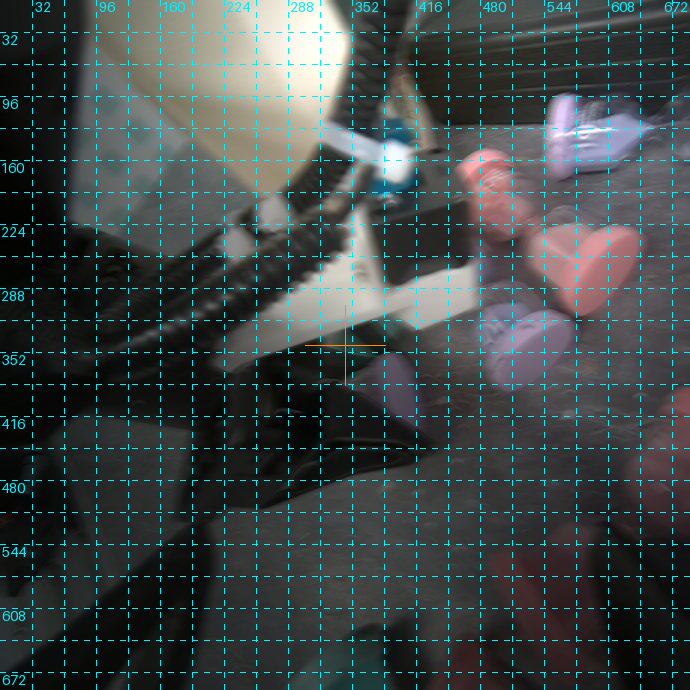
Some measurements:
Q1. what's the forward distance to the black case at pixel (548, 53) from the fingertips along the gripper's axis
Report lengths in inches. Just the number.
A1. 8.2

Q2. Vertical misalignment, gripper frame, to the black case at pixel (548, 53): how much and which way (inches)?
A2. up by 4.9

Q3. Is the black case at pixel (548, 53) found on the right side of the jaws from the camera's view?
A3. yes

